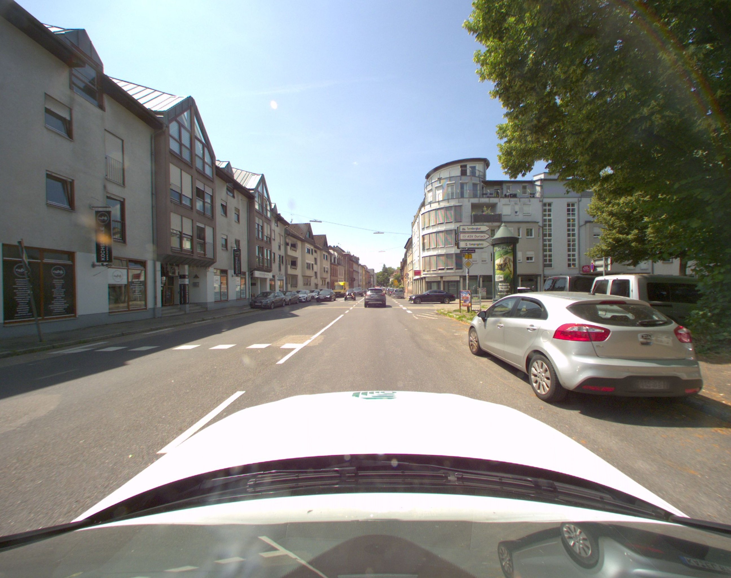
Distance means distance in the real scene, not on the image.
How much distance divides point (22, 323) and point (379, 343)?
12.3m

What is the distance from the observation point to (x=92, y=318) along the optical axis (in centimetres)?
1160

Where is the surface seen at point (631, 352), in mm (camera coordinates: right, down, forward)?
(3011, 739, 3154)

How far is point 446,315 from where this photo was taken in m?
15.0

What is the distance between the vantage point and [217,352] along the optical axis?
21.9 ft

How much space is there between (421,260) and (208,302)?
25779 millimetres

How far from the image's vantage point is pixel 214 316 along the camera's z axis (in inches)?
630

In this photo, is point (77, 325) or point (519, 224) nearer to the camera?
point (77, 325)

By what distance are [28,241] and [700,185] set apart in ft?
64.1

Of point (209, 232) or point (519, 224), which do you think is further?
point (519, 224)

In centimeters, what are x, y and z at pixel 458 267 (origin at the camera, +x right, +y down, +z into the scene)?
(1029, -231, 3199)

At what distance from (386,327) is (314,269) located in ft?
140

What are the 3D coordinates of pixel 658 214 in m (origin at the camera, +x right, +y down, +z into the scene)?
(7.23, -1.82, 6.86)

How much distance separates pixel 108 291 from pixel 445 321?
50.3 feet

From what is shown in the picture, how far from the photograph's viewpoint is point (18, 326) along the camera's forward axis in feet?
29.9

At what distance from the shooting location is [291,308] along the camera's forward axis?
22.6 metres

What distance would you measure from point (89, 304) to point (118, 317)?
150 centimetres

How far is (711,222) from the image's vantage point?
572 cm

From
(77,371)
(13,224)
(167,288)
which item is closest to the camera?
(77,371)

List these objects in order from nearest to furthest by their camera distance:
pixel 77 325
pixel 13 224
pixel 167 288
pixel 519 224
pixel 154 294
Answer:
pixel 13 224 < pixel 77 325 < pixel 154 294 < pixel 167 288 < pixel 519 224

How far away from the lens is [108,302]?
12342mm

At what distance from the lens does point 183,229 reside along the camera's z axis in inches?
656

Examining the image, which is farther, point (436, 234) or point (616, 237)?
point (436, 234)
